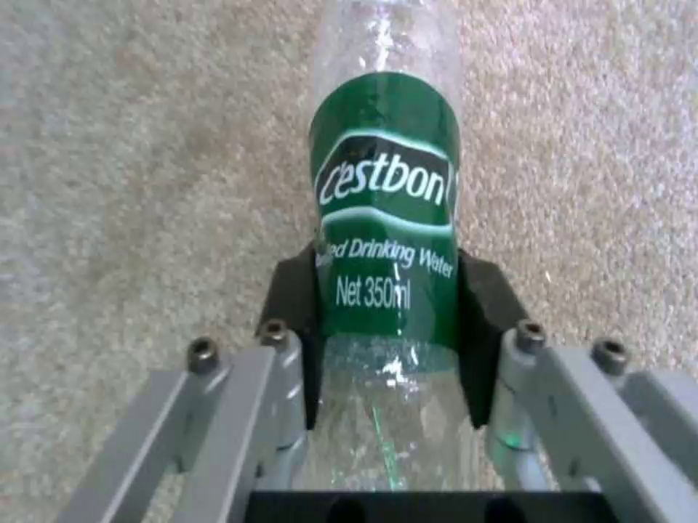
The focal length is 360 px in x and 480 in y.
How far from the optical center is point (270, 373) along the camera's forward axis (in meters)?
0.075

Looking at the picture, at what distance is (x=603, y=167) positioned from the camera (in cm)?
18.5

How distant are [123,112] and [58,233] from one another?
1.79 inches

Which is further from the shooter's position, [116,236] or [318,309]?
[116,236]

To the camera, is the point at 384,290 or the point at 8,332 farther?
the point at 8,332

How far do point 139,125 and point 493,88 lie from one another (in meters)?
0.169

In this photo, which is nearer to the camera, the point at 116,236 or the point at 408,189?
the point at 408,189

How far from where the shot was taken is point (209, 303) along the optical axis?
5.63 inches

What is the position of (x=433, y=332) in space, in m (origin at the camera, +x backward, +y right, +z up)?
(-0.099, 0.023, -0.015)

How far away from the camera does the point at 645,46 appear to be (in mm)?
203

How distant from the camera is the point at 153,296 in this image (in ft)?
0.461

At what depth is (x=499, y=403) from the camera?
0.090 m

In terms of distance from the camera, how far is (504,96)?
0.600 ft

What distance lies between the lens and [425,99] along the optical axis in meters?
0.107

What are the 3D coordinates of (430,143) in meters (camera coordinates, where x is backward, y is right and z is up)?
(-0.105, 0.024, 0.026)

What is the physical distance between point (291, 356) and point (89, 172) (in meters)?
0.120

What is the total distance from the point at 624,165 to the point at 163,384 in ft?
0.735

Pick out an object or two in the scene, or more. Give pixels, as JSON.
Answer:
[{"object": "clear plastic bottle", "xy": [386, 218]}]
